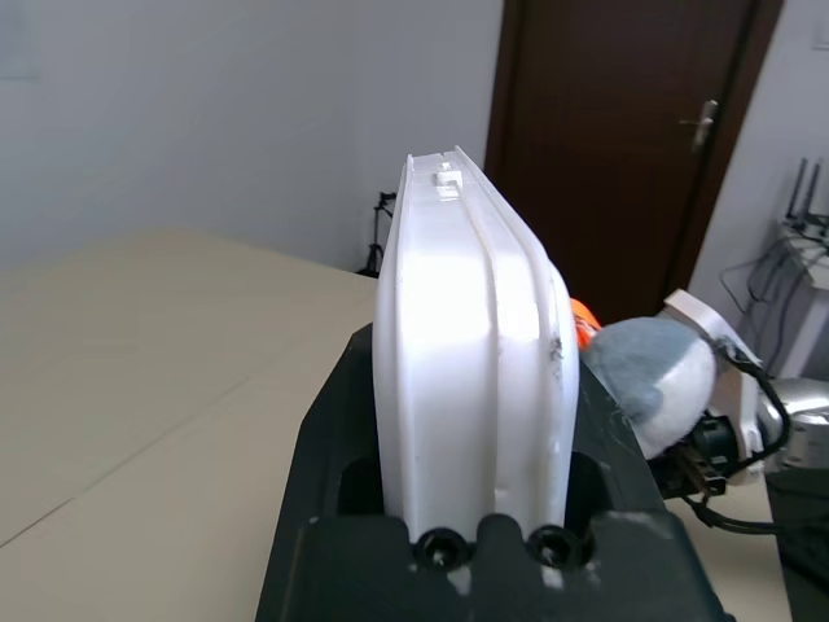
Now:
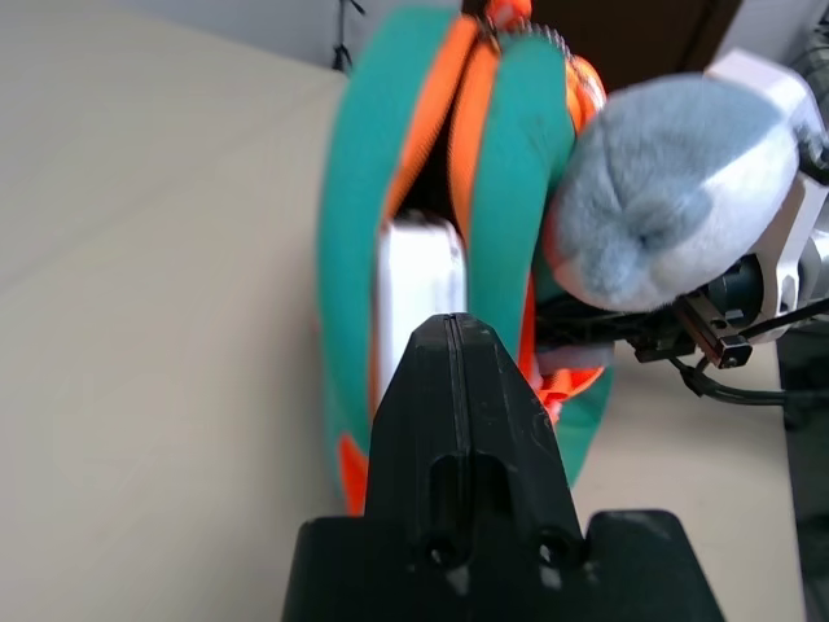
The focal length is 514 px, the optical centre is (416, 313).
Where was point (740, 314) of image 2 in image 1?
[724, 459]
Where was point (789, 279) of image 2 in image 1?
[751, 433]
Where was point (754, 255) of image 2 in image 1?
[725, 417]
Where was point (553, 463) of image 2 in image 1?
on the gripper
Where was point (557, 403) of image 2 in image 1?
hidden
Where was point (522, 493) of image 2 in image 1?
on the gripper
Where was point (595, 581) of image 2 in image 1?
on the gripper
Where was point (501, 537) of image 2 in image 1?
on the gripper
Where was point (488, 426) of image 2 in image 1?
on the gripper
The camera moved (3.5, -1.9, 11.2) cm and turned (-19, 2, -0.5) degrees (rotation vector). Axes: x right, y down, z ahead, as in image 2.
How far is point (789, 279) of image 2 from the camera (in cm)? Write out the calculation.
Same point in image 1: (751, 433)
Lens distortion: small
Without the rotation = (751, 433) rotated by (19, -2, 0.5) degrees = (719, 262)
Parallax in x = 719 − 789 = -70 px
Pixels from centre = 719 − 416 = 303 px
Depth = (focal length × move right − pixels from centre × move ahead) / parallax = (514 × 3.5 − 303 × 11.2) / (-70) = (1799 − 3393.6) / (-70) = -1594.6 / (-70) = 22.8 cm
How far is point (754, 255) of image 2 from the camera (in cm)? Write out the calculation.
Same point in image 1: (725, 417)
Lens distortion: small
Without the rotation = (725, 417) rotated by (19, -2, 0.5) degrees = (697, 247)
Parallax in x = 697 − 754 = -57 px
Pixels from centre = 697 − 416 = 281 px
Depth = (focal length × move right − pixels from centre × move ahead) / parallax = (514 × 3.5 − 281 × 11.2) / (-57) = (1799 − 3147.2) / (-57) = -1348.2 / (-57) = 23.7 cm
